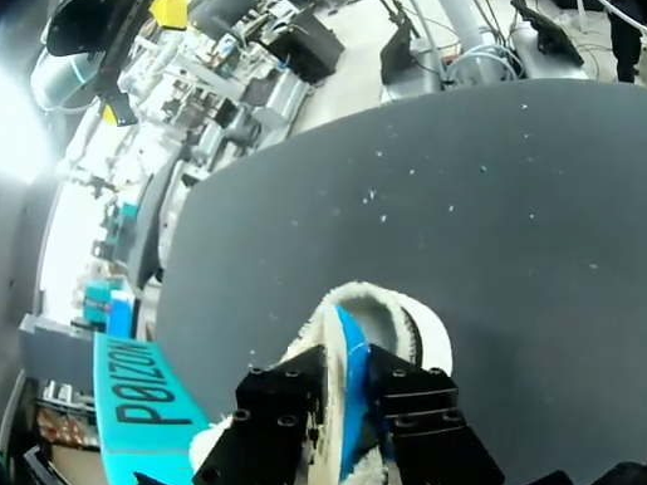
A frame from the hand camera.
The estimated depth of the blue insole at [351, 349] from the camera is 106 millimetres.
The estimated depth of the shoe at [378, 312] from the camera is 117 millimetres.
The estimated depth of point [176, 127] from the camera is 2984 millimetres.
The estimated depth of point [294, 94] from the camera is 1813 millimetres.
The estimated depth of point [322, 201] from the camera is 236 millimetres.
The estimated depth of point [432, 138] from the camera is 177 millimetres.
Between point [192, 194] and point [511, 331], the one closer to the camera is point [511, 331].
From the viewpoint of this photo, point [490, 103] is 150 millimetres away.
